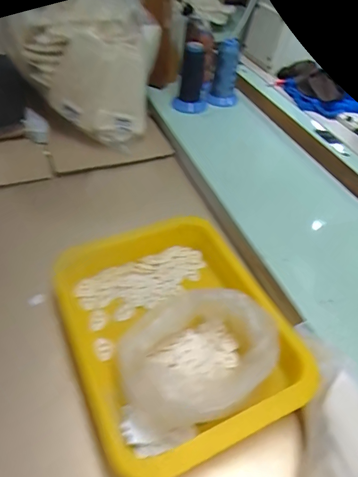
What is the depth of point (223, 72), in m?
0.665
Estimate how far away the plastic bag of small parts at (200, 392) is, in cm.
34.6
